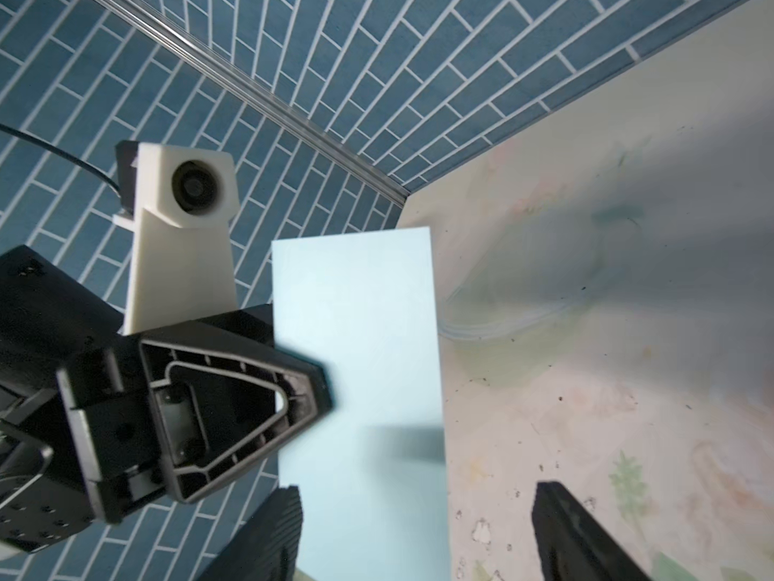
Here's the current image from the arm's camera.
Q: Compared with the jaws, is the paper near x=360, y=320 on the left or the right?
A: Left, no doubt.
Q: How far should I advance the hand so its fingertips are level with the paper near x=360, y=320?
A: Around 3.9 centimeters forward.
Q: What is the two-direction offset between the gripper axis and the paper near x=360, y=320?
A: It's 1.6 centimeters left and 2.7 centimeters up in the gripper's frame.
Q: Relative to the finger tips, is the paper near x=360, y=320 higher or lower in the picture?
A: In the picture, the paper near x=360, y=320 appears higher than the finger tips.
